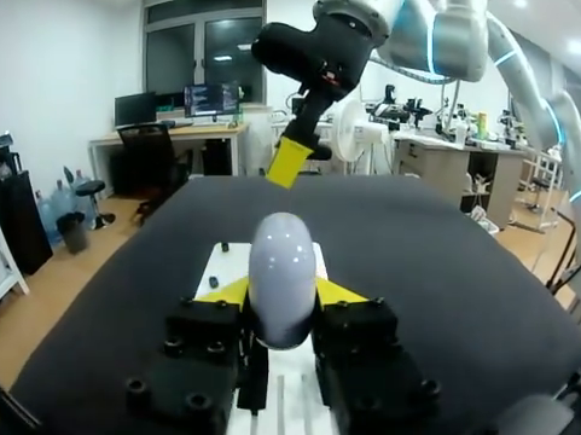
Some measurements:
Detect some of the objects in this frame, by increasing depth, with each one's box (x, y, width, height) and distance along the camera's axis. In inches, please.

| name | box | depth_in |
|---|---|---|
| white fan | [330, 99, 59, 75] | 47.5 |
| black trash bin | [57, 213, 31, 42] | 53.7 |
| wooden desk | [394, 135, 130, 95] | 54.4 |
| black stool | [75, 180, 41, 50] | 65.7 |
| black office chair | [118, 123, 75, 101] | 66.2 |
| wooden desk | [88, 123, 160, 73] | 87.1 |
| computer monitor | [115, 92, 42, 36] | 90.6 |
| computer monitor | [184, 83, 55, 34] | 92.5 |

